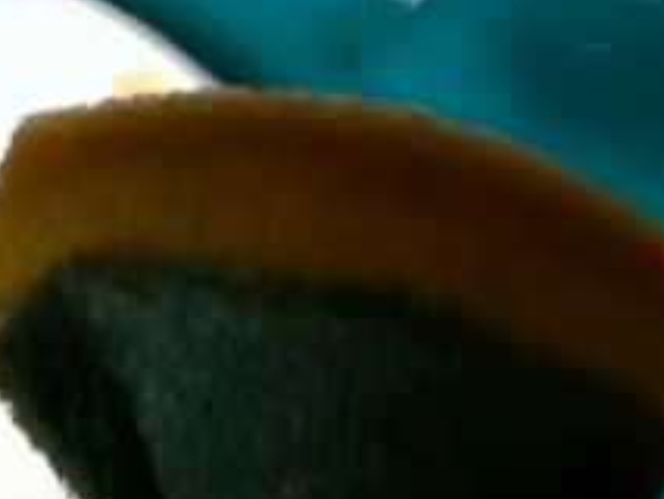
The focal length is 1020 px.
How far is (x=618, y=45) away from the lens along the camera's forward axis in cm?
17.5

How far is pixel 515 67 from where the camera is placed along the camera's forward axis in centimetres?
18.1

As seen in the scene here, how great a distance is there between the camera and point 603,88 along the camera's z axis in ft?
0.58

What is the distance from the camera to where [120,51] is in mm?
200

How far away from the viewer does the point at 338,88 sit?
0.19 meters

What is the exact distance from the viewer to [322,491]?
0.07 metres

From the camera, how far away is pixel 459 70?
0.605ft

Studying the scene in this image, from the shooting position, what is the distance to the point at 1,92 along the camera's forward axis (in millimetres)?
215

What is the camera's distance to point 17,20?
0.21m
